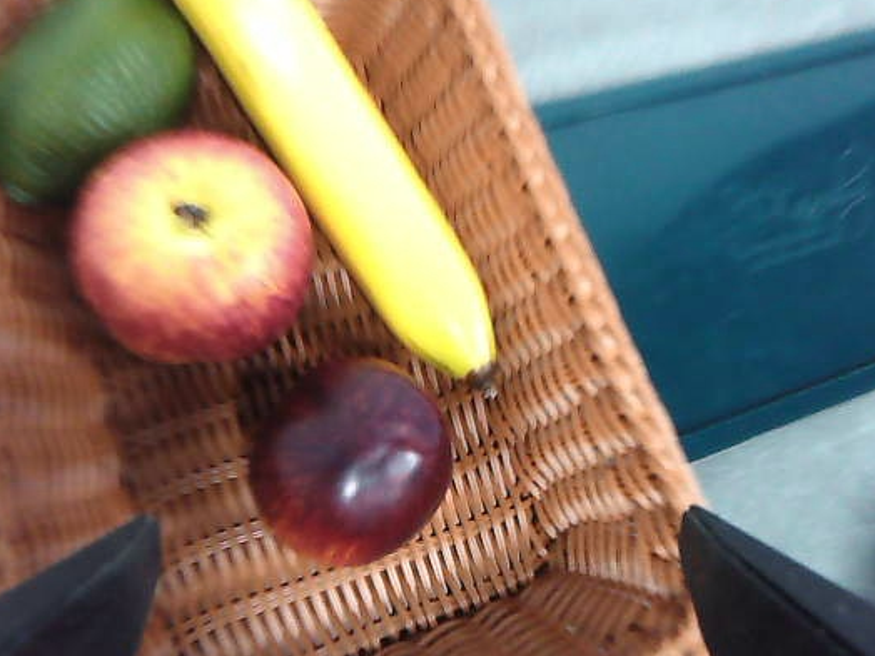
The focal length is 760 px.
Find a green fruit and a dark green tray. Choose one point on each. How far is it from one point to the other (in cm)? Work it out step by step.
Green fruit: pixel (97, 77), depth ~ 23.3 cm
Dark green tray: pixel (762, 197), depth ~ 34.1 cm
Difference in the image plane ~ 25.2 cm
Depth difference = 34.1 - 23.3 = 10.8 cm
Total distance = sqrt(difference in the image plane**2 + depth difference**2) = sqrt(25.2**2 + 10.8**2) = 27.4 cm
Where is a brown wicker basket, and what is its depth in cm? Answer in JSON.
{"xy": [528, 623], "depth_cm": 24.7}
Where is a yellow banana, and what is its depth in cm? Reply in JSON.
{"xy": [264, 32], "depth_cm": 24.4}
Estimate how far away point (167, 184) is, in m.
0.212
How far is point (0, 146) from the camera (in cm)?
23.6
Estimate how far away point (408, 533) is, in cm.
21.8
